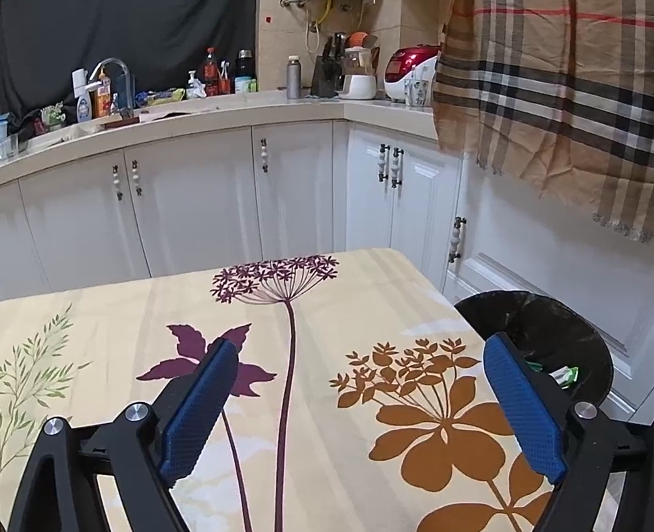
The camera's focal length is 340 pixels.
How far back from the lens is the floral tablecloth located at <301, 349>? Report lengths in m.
About 0.322 m

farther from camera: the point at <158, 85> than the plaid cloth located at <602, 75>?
Yes

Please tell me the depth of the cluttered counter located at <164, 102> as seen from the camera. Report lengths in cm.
About 130.3 cm

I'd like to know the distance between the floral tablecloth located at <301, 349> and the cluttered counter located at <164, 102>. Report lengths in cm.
About 148.6 cm

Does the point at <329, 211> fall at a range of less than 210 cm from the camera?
Yes

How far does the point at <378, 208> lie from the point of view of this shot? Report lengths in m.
About 1.092 m

